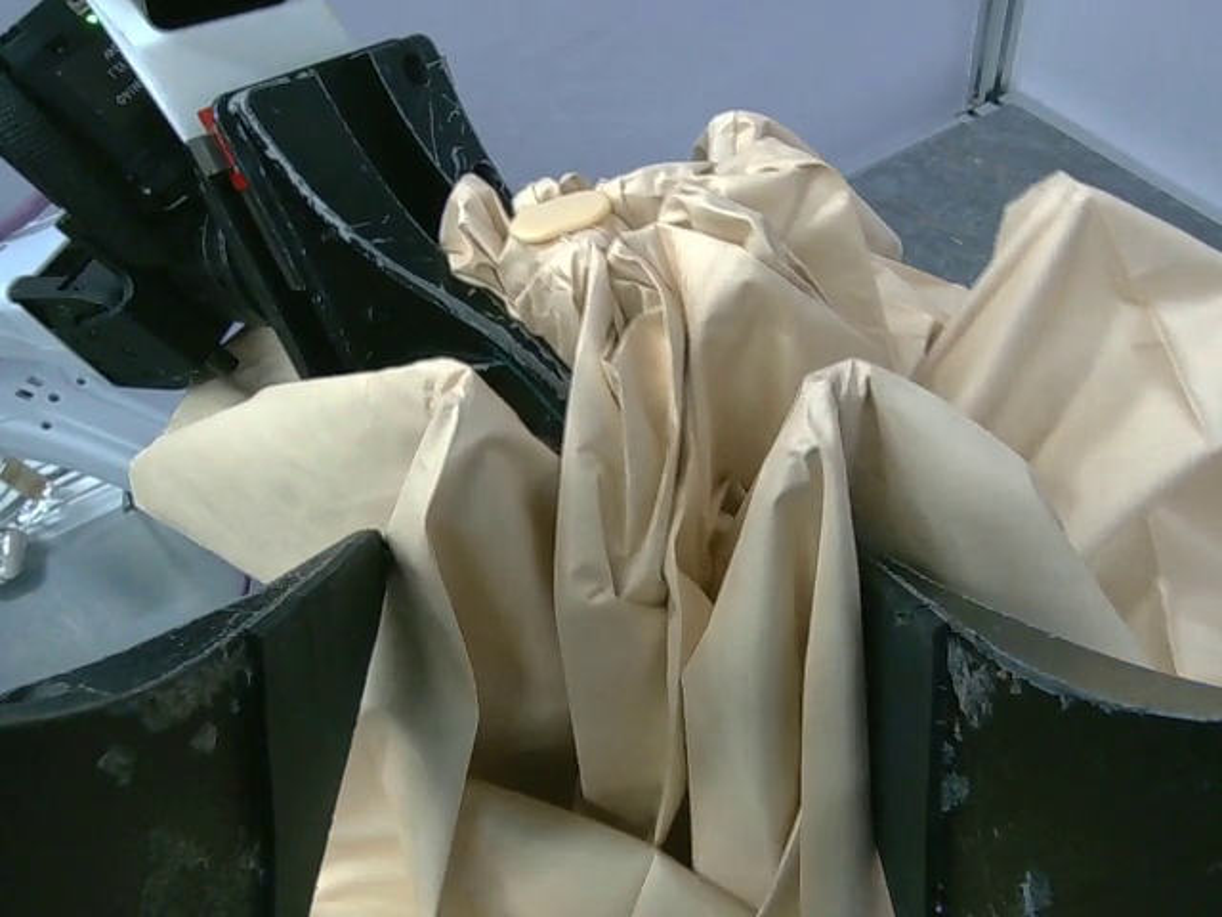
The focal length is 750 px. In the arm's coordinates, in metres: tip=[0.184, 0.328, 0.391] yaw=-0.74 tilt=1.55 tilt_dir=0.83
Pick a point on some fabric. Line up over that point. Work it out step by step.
Fabric: at (617, 669)
Spot straight below the gripper: (597, 549)
Error right in the picture ≈ 0.002 m
Error up in the picture ≈ -0.023 m
Picture right, in the arm's axes = (cos(yaw), sin(yaw)) = (cos(-0.74), sin(-0.74)) = (0.738, -0.674)
Picture up, in the arm's axes = (-sin(yaw), cos(yaw)) = (0.674, 0.738)
Move = error right * picture right + error up * picture up = 0.002 * (0.738, -0.674) + (-0.023) * (0.674, 0.738) = (-0.014, -0.018) m
Target = tip + move = (0.184, 0.328) + (-0.014, -0.018) = (0.170, 0.310) m
Distance to move = sqrt((-0.014)^2 + (-0.018)^2) = 0.023 m
Lined up before the move (within 0.02 m)? 0.023 >= 0.02, so no
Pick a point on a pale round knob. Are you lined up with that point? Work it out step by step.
Pale round knob: at (566, 214)
Spot straight below the gripper: (597, 549)
Error right in the picture ≈ 0.002 m
Error up in the picture ≈ 0.061 m
Picture right, in the arm's axes = (cos(yaw), sin(yaw)) = (cos(-0.74), sin(-0.74)) = (0.738, -0.674)
Picture up, in the arm's axes = (-sin(yaw), cos(yaw)) = (0.674, 0.738)
Move = error right * picture right + error up * picture up = 0.002 * (0.738, -0.674) + 0.061 * (0.674, 0.738) = (0.043, 0.044) m
Target = tip + move = (0.184, 0.328) + (0.043, 0.044) = (0.227, 0.372) m
Distance to move = sqrt(0.043^2 + 0.044^2) = 0.062 m
Lined up (within 0.02 m)? 0.062 >= 0.02, so no
